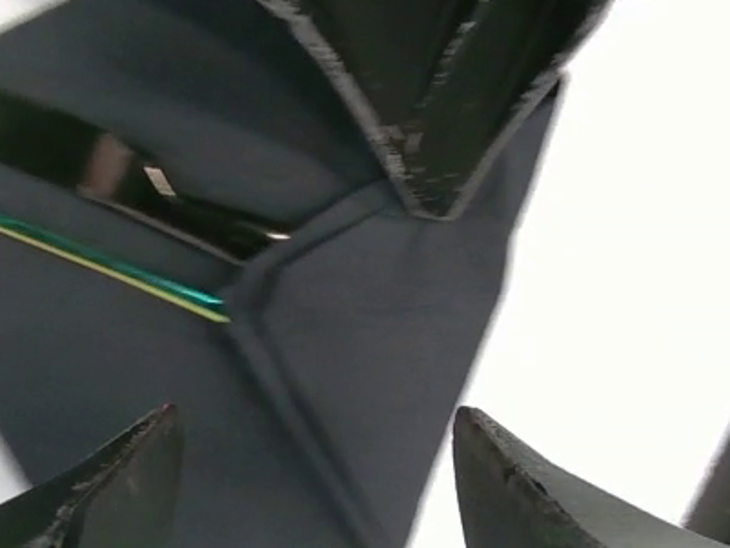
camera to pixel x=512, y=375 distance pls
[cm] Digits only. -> 23
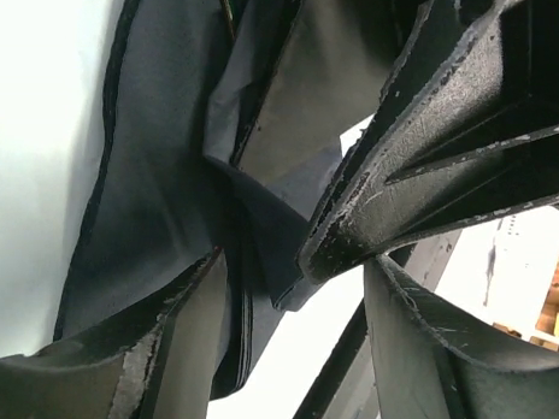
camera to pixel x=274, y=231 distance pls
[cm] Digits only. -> 19
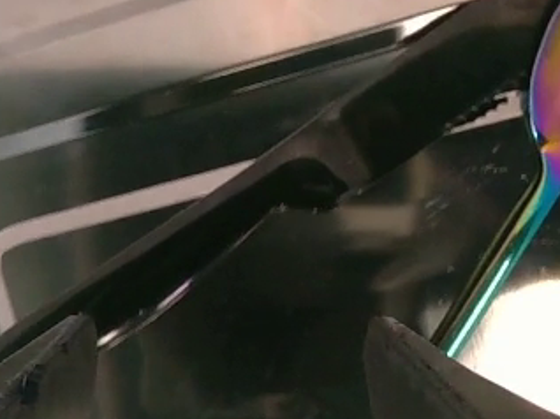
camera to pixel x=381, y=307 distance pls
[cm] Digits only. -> 16
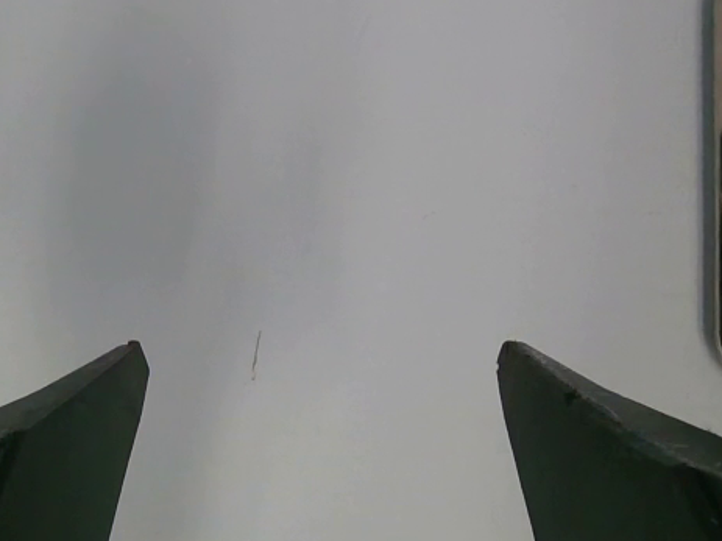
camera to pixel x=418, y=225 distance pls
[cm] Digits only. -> 33
